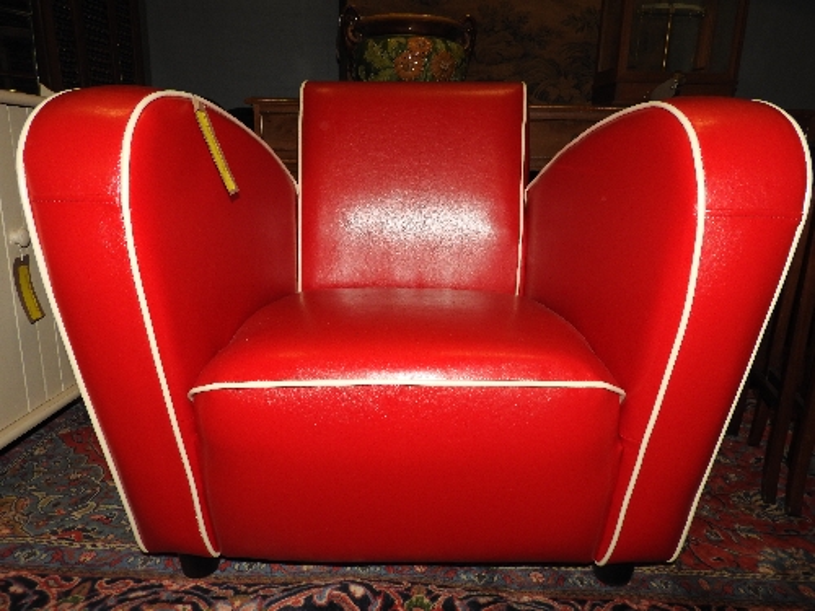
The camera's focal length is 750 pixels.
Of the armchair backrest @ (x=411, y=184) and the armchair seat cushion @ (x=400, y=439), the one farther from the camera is the armchair backrest.
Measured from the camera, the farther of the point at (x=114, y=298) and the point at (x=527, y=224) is the point at (x=527, y=224).
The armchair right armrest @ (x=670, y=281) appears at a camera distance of 0.897 m.
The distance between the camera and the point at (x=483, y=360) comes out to 0.942 m.
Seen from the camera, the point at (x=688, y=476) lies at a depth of 0.993 m.
